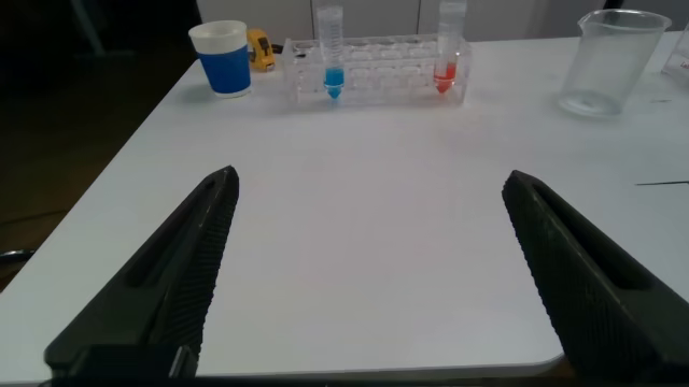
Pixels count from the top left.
closer to camera (the spot at (623, 101) vs the spot at (86, 273)) = The spot at (86, 273).
sensor-to-spot at (323, 27) distance = 43 cm.
Euclidean the spot at (331, 332)–the spot at (248, 102) = 37 cm.
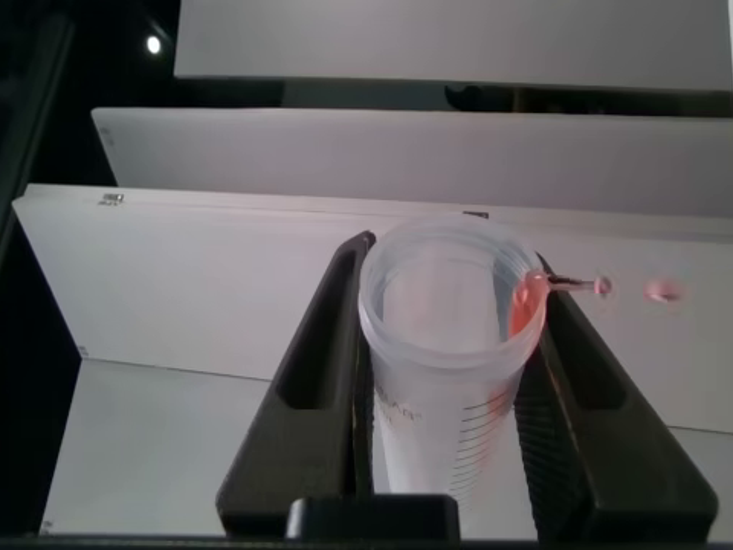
closer to camera (the spot at (77, 454) vs the spot at (100, 74)) = The spot at (77, 454).
sensor-to-spot at (154, 401) distance = 117 cm.
Euclidean the spot at (242, 58)–the spot at (289, 433) = 157 cm.
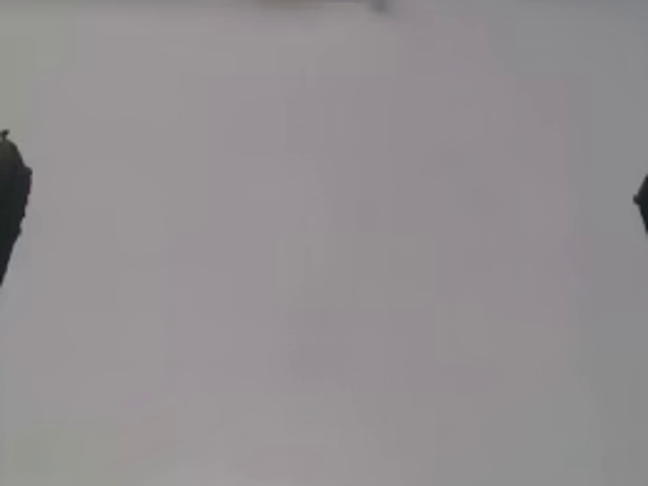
closer to camera (the spot at (527, 322) vs the spot at (153, 81)) = The spot at (527, 322).
sensor-to-spot at (143, 140) distance = 36 cm.
Euclidean the spot at (414, 327)–the spot at (228, 203) = 10 cm.
